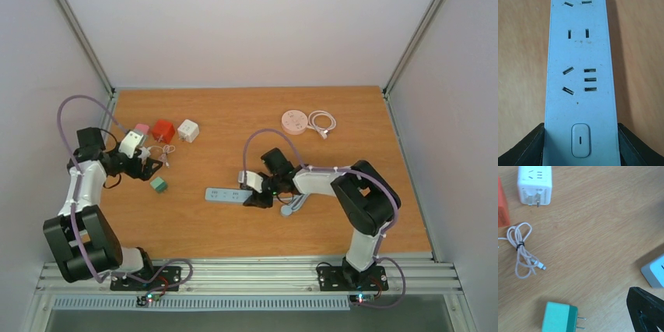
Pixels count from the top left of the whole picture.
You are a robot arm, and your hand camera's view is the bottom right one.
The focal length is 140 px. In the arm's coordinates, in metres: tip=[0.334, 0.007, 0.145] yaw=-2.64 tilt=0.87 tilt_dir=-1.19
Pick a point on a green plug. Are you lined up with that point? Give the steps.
Green plug: at (561, 322)
Spot straight below the gripper: (549, 300)
Gap right in the picture ~ 0.016 m
Gap up in the picture ~ -0.028 m
Picture right, in the arm's axes = (cos(yaw), sin(yaw)) = (cos(-2.64), sin(-2.64)) = (-0.877, -0.481)
Picture up, in the arm's axes = (-sin(yaw), cos(yaw)) = (0.481, -0.877)
Move = gap right * picture right + gap up * picture up = 0.016 * (-0.877, -0.481) + (-0.028) * (0.481, -0.877) = (-0.028, 0.017) m
New position = tip + move = (0.334, 0.007) + (-0.028, 0.017) = (0.306, 0.024) m
Length of the move = sqrt((-0.028)**2 + 0.017**2) = 0.033 m
Lined up (within 0.02 m)? 0.033 >= 0.02, so no
